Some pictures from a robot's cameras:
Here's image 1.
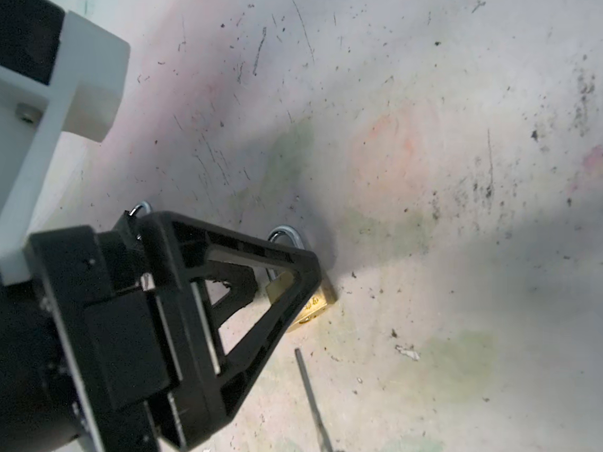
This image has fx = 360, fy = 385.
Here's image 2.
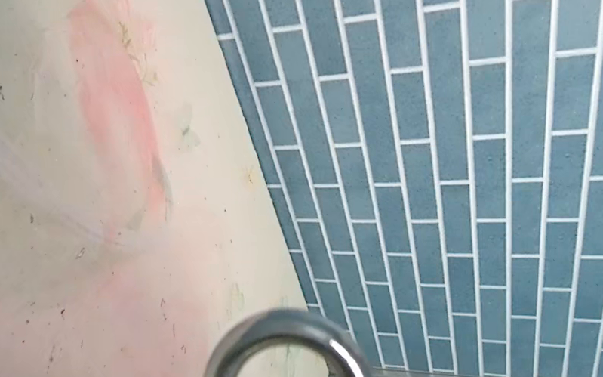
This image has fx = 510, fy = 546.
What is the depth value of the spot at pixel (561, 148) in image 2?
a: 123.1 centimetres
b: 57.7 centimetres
b
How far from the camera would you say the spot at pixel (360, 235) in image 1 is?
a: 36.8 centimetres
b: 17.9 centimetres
b
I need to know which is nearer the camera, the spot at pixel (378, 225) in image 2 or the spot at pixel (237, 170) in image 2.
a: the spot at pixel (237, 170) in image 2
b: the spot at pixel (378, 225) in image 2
a
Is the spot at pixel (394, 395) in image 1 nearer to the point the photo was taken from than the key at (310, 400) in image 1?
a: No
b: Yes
b
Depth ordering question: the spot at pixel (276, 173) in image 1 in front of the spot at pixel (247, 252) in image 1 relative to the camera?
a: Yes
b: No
b
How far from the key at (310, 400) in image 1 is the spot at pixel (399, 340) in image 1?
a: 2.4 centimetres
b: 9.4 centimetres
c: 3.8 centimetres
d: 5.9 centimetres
d
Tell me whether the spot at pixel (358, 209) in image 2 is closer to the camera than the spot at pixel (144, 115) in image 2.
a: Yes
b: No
b
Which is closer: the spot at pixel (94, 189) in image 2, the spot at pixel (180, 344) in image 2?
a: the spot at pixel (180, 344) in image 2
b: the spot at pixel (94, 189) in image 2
b
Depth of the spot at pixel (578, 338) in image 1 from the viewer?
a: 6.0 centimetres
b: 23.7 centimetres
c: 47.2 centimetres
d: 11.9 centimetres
d
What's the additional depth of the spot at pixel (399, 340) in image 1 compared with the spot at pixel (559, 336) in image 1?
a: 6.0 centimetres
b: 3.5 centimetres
b
